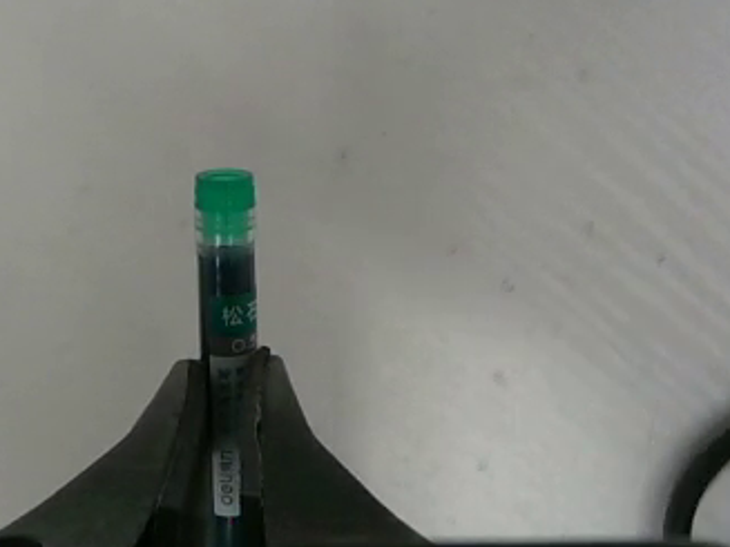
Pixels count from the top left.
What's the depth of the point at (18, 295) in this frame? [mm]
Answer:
That's 216 mm.
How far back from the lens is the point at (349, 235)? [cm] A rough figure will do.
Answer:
19 cm or so.
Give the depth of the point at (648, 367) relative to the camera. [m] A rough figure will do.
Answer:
0.18 m.
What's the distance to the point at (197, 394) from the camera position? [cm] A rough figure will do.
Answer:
About 12 cm from the camera.
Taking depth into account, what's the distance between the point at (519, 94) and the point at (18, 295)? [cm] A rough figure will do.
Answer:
13 cm
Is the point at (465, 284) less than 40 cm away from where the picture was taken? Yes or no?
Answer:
Yes
